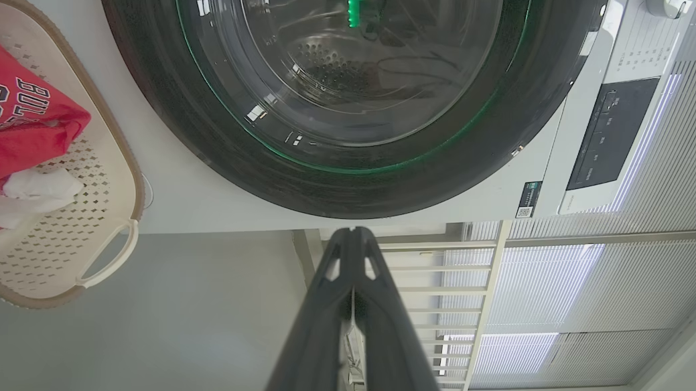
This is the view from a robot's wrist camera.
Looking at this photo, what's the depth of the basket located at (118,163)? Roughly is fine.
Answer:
46 centimetres.
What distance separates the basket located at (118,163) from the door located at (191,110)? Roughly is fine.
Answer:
17 centimetres.
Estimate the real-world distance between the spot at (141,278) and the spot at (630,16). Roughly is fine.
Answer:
87 centimetres.
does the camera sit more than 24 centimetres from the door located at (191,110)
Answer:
Yes.
